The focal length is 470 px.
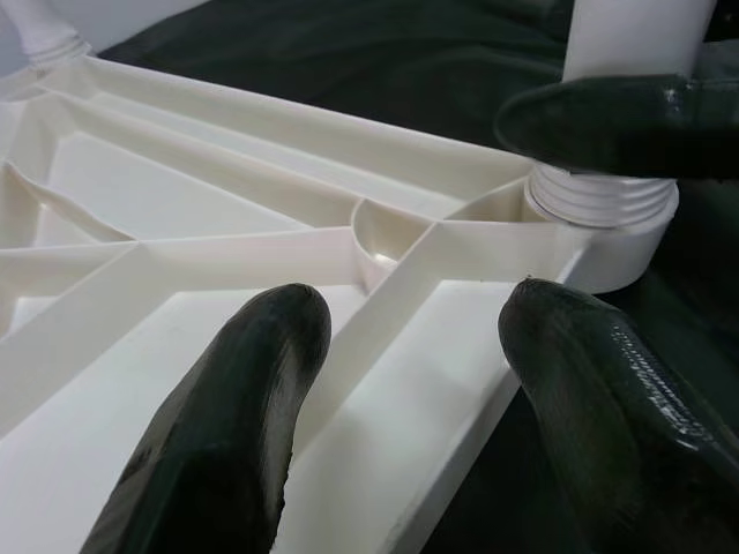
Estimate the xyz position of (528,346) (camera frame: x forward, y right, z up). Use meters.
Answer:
(0.089, 0.029, -0.013)

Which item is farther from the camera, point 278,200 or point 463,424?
point 278,200

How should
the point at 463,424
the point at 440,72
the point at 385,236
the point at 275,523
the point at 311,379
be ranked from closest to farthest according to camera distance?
the point at 275,523, the point at 311,379, the point at 463,424, the point at 385,236, the point at 440,72

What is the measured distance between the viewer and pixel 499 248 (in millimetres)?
168

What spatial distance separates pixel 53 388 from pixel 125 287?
45 mm

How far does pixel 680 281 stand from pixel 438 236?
0.096 metres

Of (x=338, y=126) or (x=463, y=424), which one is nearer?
(x=463, y=424)

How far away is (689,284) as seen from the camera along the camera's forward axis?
178 mm

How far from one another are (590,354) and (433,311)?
0.333ft

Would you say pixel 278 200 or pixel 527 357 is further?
pixel 278 200

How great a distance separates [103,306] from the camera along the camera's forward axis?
185 millimetres

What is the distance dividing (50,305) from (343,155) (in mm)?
146

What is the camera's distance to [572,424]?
7.1 cm

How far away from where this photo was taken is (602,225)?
0.513ft

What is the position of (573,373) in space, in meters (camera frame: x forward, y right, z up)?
(0.070, 0.029, -0.014)

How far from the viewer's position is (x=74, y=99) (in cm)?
32.9

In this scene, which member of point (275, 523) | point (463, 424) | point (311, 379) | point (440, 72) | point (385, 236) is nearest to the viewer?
point (275, 523)

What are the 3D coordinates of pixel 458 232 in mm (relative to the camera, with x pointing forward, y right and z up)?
(167, 29, 16)

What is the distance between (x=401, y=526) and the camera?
11.0cm

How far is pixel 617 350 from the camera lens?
66mm

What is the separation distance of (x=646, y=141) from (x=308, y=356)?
0.312ft

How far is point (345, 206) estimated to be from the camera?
0.667 ft

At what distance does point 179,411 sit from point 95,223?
21.6cm
